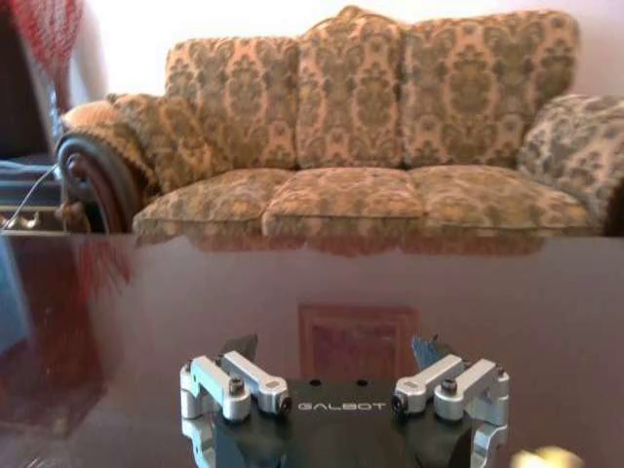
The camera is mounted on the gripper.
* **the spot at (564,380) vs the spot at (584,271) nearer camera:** the spot at (564,380)
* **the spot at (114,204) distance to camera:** 50.1 inches
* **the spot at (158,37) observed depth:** 78.2 inches
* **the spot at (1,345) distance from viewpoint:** 18.6 inches
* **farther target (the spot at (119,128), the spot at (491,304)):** the spot at (119,128)
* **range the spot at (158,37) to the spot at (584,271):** 89.7 inches
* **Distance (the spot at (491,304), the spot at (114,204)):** 53.1 inches
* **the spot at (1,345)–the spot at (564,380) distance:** 30.2 inches
